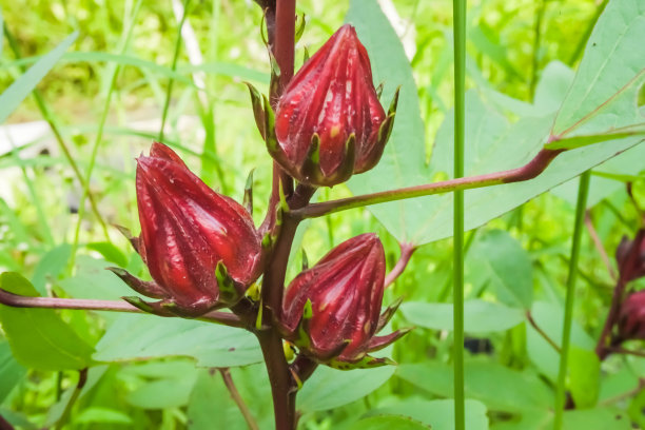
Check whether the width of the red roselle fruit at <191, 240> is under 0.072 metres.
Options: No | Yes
Yes

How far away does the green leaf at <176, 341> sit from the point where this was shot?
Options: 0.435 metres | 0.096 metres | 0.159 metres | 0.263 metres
0.263 metres

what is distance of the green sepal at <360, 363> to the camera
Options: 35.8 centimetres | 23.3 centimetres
23.3 centimetres

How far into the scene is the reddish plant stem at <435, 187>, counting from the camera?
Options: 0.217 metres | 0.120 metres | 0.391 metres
0.217 metres

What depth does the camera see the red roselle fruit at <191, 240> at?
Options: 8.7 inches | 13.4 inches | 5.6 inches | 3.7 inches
8.7 inches

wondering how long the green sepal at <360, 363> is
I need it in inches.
0.7 inches.

